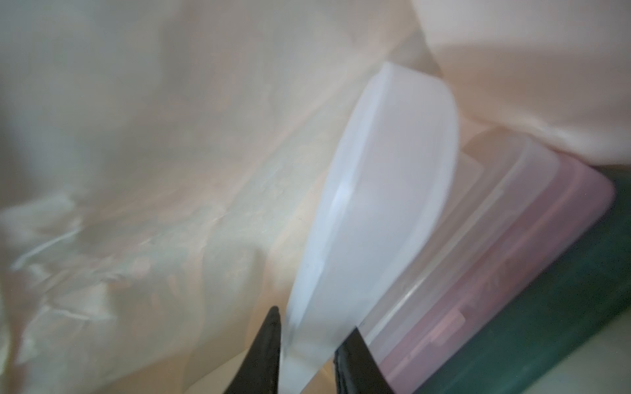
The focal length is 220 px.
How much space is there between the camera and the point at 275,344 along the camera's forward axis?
3.00 inches

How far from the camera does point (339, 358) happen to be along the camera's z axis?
0.075 metres

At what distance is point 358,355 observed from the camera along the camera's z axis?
0.068 m

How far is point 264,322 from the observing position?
0.274 feet
